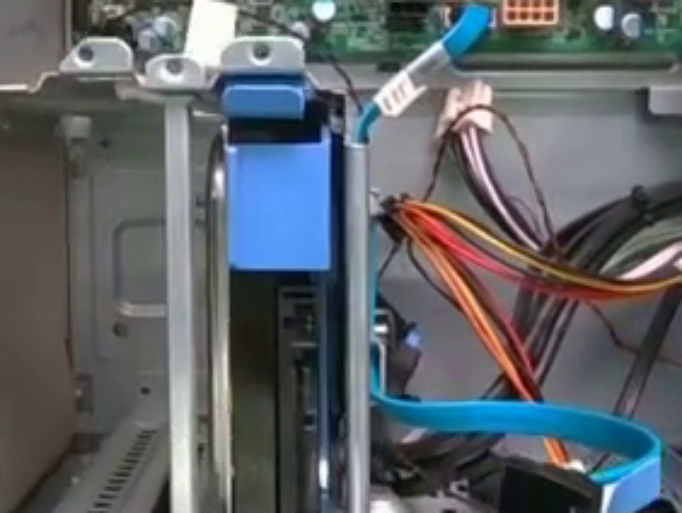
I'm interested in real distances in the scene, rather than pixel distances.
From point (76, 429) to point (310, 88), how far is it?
0.645 feet

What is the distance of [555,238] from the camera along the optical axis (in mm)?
308

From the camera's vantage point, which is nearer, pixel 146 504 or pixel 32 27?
pixel 146 504

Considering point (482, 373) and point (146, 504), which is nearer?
point (146, 504)

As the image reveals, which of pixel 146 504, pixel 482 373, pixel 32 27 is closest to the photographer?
pixel 146 504

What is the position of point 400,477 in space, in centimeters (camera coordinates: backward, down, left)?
(-31.1, 7.1, -1.9)

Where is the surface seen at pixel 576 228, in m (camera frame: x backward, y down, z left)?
(-0.308, -0.009, -0.075)

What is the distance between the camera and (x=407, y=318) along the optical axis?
14.07 inches

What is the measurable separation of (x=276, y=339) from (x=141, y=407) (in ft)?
0.555

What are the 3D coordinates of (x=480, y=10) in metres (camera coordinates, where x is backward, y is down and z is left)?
(-0.295, -0.076, -0.043)

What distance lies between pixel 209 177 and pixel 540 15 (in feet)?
0.536

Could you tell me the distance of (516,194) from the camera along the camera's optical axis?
0.349 m

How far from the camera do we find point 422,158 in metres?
0.349

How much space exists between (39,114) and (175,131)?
0.127 metres

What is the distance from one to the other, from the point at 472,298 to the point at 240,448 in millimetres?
102

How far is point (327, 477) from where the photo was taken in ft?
0.703

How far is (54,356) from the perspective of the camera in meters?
0.327

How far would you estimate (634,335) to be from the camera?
0.361m

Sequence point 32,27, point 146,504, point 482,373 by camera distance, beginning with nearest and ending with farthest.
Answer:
point 146,504, point 32,27, point 482,373

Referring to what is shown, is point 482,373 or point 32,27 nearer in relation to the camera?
point 32,27

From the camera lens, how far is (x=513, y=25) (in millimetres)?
327

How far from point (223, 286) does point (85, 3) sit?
16.6cm

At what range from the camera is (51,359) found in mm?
323
